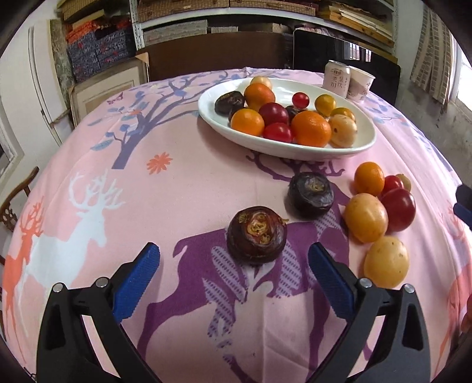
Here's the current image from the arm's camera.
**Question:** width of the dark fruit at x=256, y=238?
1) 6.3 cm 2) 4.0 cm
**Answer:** 2

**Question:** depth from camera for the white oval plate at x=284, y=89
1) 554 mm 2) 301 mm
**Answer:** 2

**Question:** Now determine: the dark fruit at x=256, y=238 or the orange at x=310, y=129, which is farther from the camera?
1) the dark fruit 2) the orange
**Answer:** 2

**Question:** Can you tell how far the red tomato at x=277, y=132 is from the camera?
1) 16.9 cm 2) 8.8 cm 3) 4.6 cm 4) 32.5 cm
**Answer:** 1

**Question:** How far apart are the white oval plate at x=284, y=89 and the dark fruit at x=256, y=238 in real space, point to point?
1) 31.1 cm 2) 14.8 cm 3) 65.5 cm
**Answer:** 1

